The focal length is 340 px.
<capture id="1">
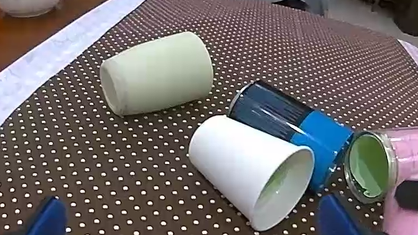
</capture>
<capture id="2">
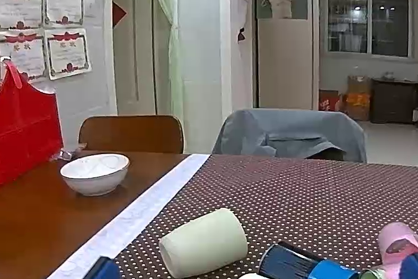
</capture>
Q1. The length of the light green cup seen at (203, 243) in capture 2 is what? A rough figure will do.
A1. My estimate is 114 mm.

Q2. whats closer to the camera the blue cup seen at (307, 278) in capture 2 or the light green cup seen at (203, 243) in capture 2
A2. The nearer one is the blue cup.

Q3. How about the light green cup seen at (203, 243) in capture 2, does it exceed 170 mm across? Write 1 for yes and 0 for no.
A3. 0

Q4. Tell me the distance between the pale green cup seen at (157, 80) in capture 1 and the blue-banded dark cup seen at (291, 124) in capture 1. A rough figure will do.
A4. Approximately 137 mm.

